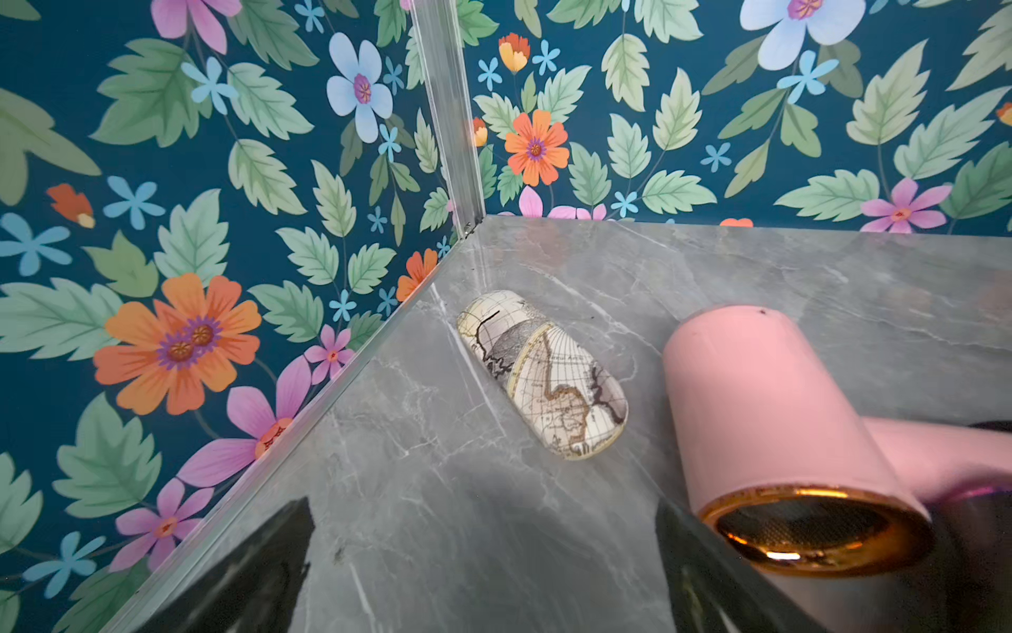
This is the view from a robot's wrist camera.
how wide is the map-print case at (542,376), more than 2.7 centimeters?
yes

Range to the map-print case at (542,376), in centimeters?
23.4 centimeters

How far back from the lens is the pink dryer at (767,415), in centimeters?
15.4 centimeters

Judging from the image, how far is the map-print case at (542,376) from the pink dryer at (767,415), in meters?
0.118 meters

